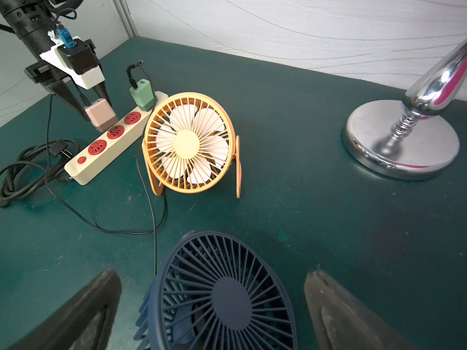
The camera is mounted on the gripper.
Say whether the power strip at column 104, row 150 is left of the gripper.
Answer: Yes.
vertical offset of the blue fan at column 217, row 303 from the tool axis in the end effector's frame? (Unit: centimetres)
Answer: 7.2 cm down.
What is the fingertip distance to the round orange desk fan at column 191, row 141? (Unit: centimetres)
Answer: 21.2 cm.
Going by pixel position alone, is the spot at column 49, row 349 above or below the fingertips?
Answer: Below.
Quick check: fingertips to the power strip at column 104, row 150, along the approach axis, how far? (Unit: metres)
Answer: 0.301 m.
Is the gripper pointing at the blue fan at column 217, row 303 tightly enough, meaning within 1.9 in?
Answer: No.
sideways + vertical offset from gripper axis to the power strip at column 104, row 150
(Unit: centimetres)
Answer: 20.6 cm to the left; 5.0 cm down.
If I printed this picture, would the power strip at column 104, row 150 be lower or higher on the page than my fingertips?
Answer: Higher.
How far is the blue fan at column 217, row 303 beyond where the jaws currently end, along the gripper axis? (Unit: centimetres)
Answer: 3.5 cm.
